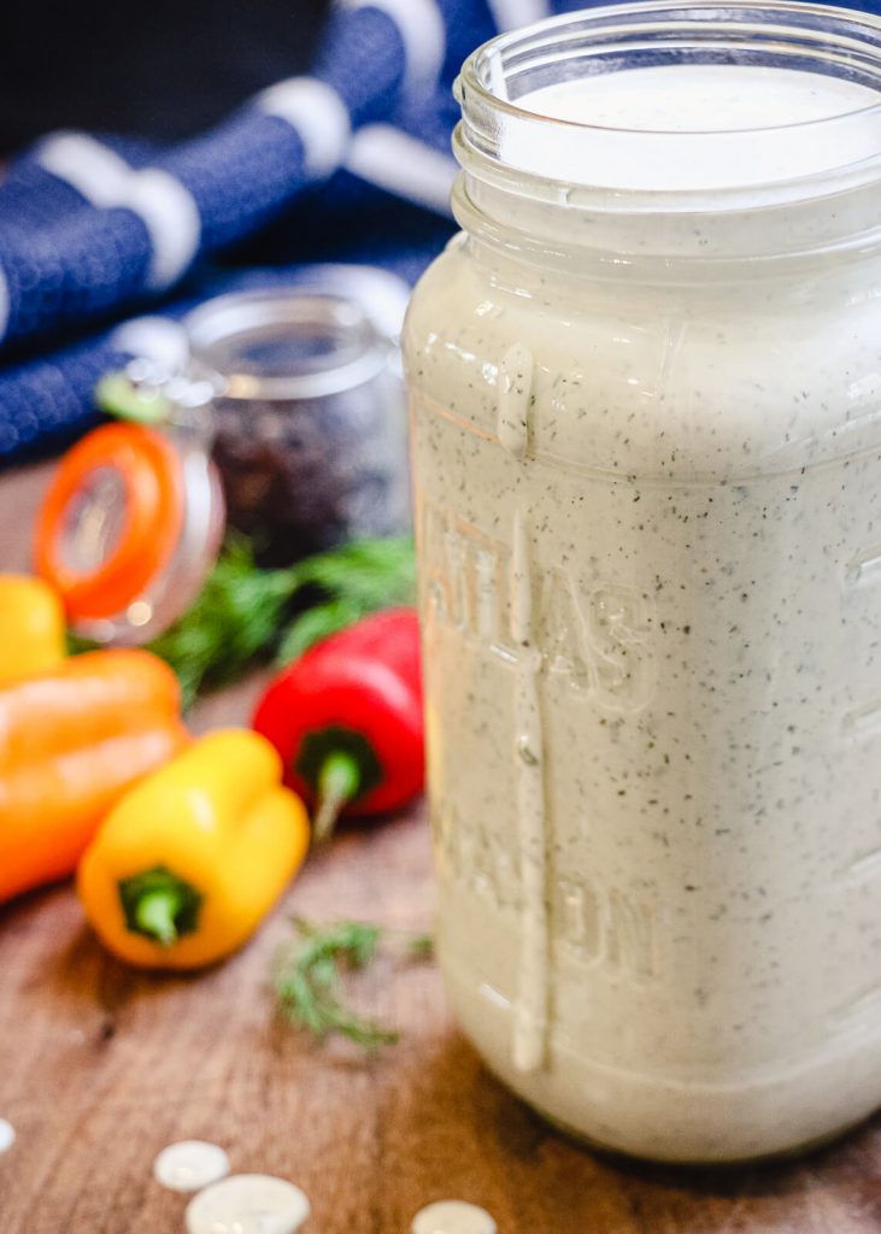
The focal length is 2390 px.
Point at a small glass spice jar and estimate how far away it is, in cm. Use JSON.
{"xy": [304, 417], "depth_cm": 57.0}
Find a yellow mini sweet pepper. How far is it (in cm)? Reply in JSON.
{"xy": [194, 856], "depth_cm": 48.3}
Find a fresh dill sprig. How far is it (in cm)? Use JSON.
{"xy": [279, 609], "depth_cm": 58.3}
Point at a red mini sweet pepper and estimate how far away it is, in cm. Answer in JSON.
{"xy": [351, 720], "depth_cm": 52.0}
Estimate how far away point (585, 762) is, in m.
0.408
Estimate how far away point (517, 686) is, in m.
0.411
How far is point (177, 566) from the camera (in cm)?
56.1
